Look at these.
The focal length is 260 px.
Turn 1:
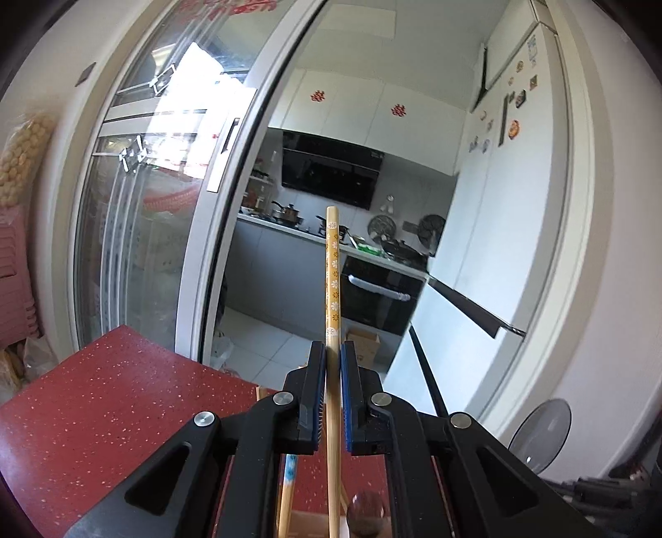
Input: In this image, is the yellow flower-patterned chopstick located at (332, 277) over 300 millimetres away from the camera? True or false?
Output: False
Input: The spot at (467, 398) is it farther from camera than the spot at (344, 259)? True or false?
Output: False
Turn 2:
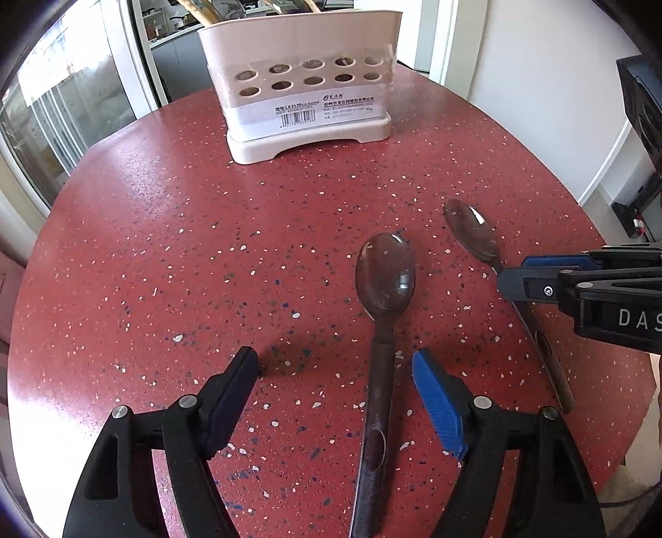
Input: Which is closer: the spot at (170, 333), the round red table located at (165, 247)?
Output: The spot at (170, 333) is nearer.
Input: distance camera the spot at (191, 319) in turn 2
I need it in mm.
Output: 133 millimetres.
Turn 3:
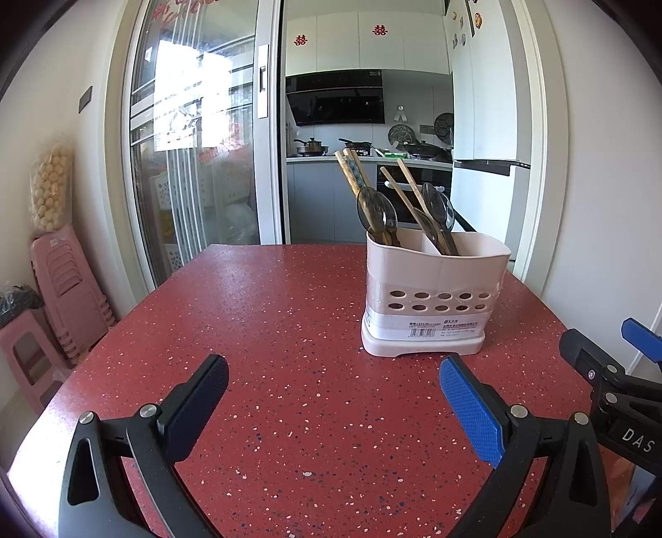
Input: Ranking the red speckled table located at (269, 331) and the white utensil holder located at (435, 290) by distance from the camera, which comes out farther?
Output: The red speckled table is deeper.
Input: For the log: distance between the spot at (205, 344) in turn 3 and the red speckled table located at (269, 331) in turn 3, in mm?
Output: I'd say 88 millimetres.
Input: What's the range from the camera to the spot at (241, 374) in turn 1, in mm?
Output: It's 1295 millimetres away.
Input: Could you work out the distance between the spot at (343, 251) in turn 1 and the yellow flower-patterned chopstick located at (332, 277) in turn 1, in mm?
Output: Looks like 1711 millimetres.
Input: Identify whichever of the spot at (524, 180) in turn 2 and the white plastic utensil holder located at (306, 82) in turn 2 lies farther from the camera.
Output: The spot at (524, 180) in turn 2, I'd say.
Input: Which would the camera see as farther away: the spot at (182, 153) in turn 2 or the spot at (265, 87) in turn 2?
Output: The spot at (182, 153) in turn 2 is deeper.
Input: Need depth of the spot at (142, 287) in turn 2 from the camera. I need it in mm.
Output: About 144 millimetres from the camera.
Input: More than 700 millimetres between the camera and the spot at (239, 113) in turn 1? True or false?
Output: False
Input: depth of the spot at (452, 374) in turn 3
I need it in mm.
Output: It's roughly 96 millimetres from the lens.
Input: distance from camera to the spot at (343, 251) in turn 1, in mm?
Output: 1837 millimetres, roughly.
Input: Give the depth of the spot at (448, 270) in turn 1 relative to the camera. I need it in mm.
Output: It's roughly 1006 millimetres from the lens.
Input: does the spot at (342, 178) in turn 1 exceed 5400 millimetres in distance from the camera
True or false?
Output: False
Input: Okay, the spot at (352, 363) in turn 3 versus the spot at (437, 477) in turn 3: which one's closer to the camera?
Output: Should be the spot at (437, 477) in turn 3.
